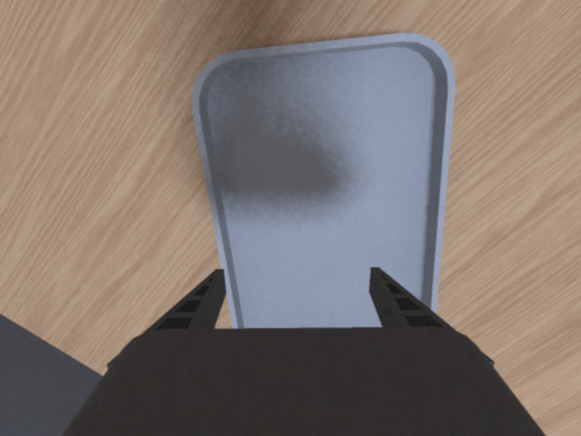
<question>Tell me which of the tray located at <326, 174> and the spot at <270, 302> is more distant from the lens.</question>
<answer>the spot at <270, 302></answer>
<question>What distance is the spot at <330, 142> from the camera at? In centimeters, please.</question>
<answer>21.6 cm</answer>
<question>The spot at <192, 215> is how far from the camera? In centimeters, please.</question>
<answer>24.1 cm</answer>
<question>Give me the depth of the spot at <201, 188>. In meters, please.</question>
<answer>0.233 m</answer>
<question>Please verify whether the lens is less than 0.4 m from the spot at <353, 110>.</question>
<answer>yes</answer>
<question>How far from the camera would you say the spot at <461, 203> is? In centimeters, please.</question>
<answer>23.1 cm</answer>
